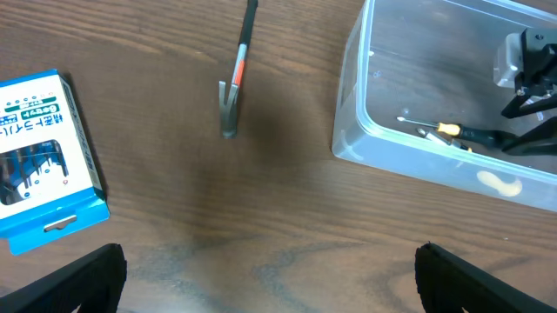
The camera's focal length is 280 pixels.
### Would a person facing the camera need to reach to their left to get the container at pixel [422, 44]?
yes

### Should a hand pushing the screwdriver at pixel [496, 139] toward the gripper rest on its left side, camera's view?
no

### If this photo were printed on thin paper and viewed from the front, which side would the container at pixel [422, 44] be on, right or left?
right

